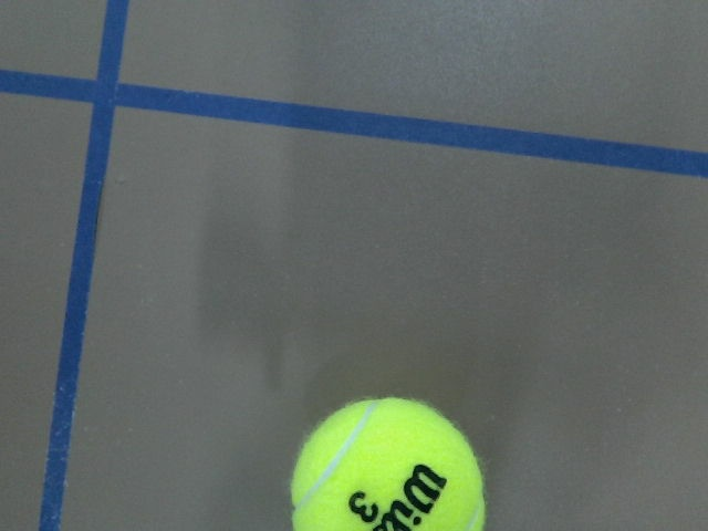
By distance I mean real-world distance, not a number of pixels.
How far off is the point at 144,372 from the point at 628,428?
0.695ft

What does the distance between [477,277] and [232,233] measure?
108 millimetres

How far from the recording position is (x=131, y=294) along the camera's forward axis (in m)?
0.229

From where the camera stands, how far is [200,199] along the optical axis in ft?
0.739

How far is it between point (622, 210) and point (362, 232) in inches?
4.28

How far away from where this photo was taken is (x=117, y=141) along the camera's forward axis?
0.746ft

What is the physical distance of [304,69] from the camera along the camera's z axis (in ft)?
0.722

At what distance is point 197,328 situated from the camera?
0.745 feet

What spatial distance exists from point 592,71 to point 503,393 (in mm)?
140

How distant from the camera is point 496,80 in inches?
8.43

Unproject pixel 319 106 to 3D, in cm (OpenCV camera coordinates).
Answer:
(-1.5, -6.8, 22.0)

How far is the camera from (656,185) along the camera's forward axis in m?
0.211

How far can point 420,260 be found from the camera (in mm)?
219

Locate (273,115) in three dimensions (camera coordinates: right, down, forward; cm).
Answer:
(-3.5, -6.4, 22.2)

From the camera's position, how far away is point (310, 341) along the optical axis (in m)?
0.223

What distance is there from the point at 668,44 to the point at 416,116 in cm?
10.7

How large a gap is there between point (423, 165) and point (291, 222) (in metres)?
0.062

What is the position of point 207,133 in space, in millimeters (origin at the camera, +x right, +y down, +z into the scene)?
(-64, -57, 224)

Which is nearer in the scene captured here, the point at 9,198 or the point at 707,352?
the point at 707,352
